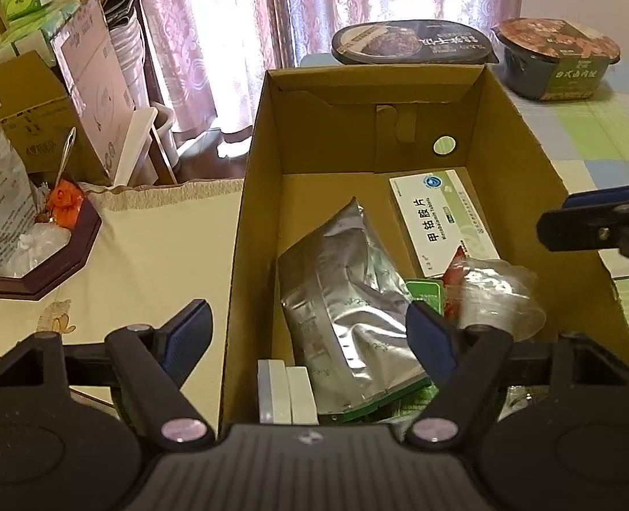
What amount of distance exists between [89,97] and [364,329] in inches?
36.99

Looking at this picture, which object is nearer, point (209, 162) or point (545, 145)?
point (545, 145)

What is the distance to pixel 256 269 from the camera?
282 millimetres

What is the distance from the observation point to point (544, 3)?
3.510ft

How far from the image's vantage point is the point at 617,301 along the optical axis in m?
0.191

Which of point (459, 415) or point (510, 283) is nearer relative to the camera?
point (459, 415)

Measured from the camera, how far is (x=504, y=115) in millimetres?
327

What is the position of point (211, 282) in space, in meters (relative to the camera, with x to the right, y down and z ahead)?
(-0.175, 0.049, 0.718)

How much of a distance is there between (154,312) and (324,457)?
2.249 feet

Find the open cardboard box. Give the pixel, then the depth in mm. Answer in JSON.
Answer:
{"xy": [255, 159], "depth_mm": 299}

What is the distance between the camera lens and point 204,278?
0.727 m

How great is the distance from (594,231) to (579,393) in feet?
0.346

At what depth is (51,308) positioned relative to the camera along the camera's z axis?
699 millimetres

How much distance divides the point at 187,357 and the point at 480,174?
1.217 ft

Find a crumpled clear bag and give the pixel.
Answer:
(492, 291)

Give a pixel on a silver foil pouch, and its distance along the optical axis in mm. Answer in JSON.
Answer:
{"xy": [343, 297], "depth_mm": 263}

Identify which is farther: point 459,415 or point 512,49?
point 512,49

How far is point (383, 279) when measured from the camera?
0.943 ft

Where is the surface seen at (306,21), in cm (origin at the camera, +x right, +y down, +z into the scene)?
(-2.8, -82.4, 135.4)

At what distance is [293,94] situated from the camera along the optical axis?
37.3 cm

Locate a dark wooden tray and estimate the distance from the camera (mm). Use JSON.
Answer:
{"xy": [31, 251], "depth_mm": 702}
